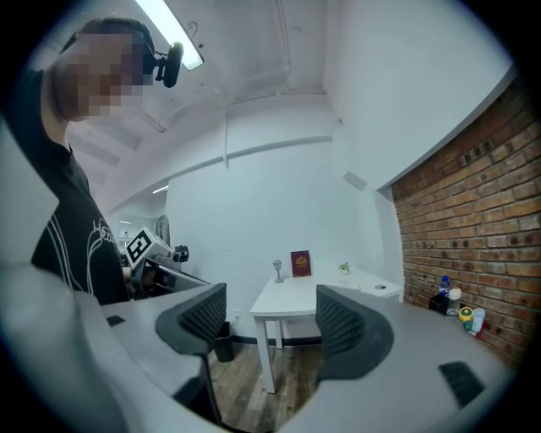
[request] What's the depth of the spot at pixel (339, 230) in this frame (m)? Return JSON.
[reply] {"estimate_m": 1.084}
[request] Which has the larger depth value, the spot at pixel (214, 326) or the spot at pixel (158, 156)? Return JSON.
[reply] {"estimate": "spot at pixel (158, 156)"}
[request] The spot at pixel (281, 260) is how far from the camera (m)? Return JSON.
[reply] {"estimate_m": 1.126}
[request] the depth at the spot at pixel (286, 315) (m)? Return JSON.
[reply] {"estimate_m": 0.501}
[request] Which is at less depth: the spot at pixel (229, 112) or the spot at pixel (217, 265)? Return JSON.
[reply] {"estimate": "spot at pixel (217, 265)"}
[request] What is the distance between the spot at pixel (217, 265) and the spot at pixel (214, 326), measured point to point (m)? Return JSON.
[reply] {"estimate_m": 1.313}
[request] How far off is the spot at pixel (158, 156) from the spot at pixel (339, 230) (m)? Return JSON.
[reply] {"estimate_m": 2.840}
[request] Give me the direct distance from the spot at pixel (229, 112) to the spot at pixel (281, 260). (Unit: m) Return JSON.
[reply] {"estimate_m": 2.068}
